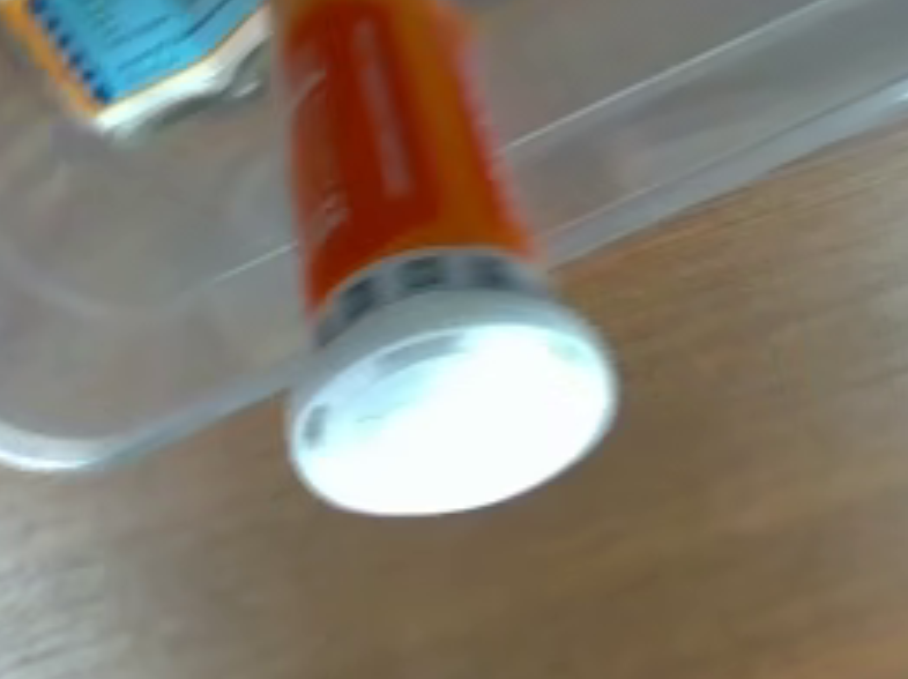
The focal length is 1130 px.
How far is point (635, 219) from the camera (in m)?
0.262
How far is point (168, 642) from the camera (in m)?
0.311
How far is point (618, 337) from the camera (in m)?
0.278
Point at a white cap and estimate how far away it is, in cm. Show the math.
Pixel: (452, 400)
Edges: (289, 403), (615, 403)
Apparent size = 615 - 289 = 326 px
Physical size ≈ 3.4 cm
Depth = focal length × physical size / apparent size = 1130 × 3.4 / 326 = 11.8 cm
